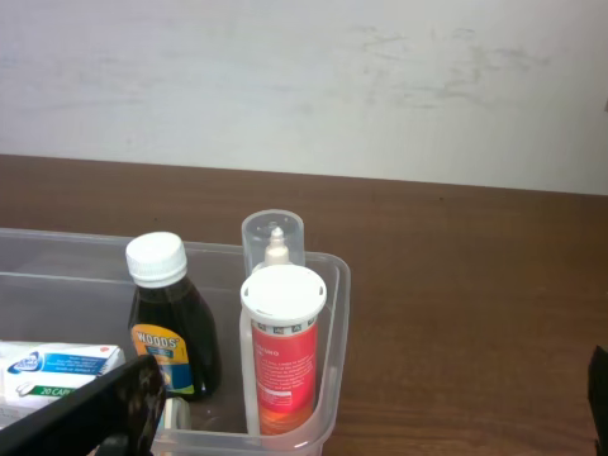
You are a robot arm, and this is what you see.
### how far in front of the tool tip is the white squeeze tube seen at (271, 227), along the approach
About 4.4 in.

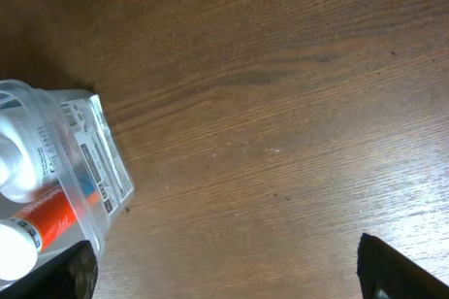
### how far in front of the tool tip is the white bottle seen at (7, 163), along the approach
About 3.6 in.

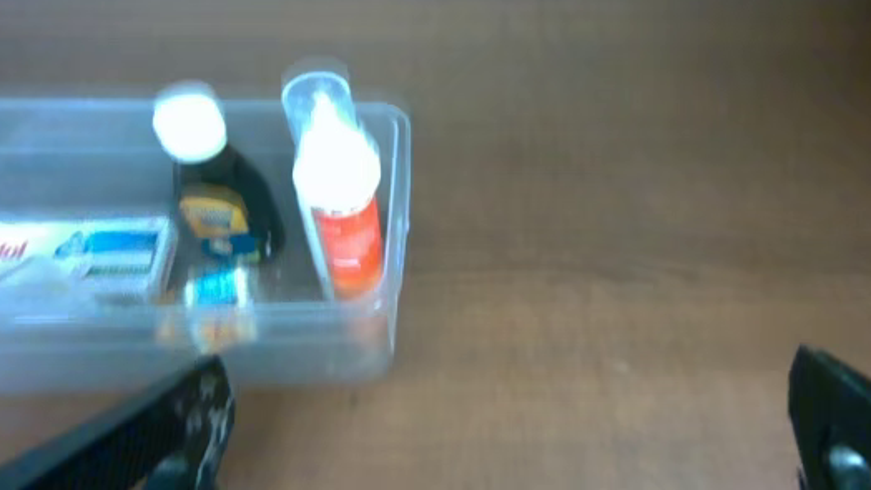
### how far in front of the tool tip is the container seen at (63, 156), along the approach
About 8.4 in.

